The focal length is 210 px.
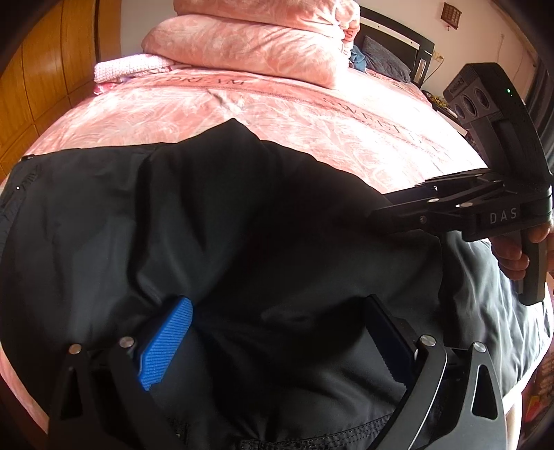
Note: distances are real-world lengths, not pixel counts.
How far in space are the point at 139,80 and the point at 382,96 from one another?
0.791 metres

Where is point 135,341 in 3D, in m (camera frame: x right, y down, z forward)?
(-0.056, 0.042, 0.063)

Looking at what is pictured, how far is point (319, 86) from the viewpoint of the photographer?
45.7cm

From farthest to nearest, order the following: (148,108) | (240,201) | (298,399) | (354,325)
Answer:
(148,108) → (240,201) → (354,325) → (298,399)

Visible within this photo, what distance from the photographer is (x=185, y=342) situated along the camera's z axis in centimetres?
9.5

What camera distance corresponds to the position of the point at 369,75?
0.950 metres

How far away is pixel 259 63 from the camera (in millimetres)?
411

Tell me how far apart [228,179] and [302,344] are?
0.104m

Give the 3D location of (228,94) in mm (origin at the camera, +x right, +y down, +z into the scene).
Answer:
(-88, -260, 321)

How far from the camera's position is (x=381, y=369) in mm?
89

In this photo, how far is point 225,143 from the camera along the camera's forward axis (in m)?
0.129

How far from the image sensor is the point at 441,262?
12.5cm

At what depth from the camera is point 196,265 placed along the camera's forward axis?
0.111 metres

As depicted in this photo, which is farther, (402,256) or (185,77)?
(185,77)

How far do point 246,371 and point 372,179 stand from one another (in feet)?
0.751

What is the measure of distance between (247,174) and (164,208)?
0.056 m

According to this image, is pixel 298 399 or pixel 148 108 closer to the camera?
pixel 298 399
